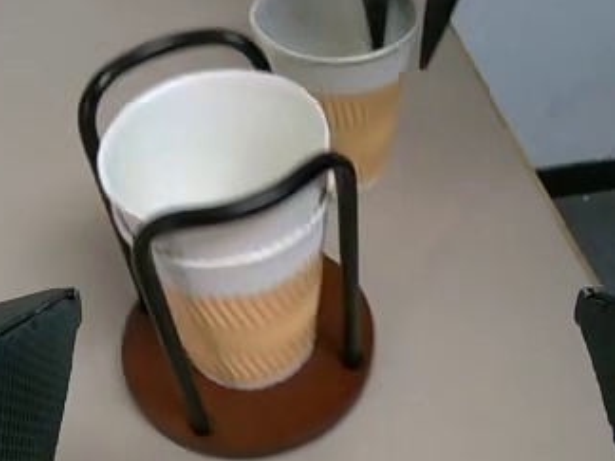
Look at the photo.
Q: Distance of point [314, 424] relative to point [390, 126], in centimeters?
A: 14.5 centimetres
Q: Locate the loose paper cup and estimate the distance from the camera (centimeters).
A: [335, 40], 35.9 centimetres
